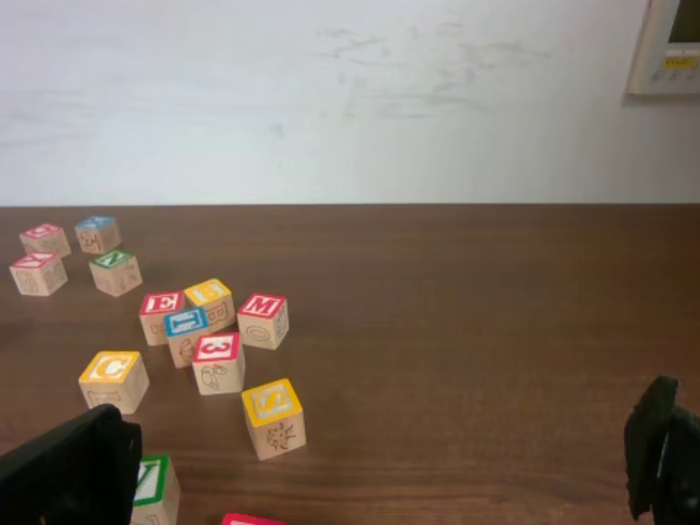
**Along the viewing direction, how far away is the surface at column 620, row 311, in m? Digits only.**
0.420

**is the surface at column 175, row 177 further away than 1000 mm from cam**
No

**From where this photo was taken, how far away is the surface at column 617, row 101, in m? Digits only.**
0.564

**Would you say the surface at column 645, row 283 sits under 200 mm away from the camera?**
No

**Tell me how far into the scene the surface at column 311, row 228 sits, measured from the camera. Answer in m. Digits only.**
0.571

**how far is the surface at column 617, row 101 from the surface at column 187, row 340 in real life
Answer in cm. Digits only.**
55.4

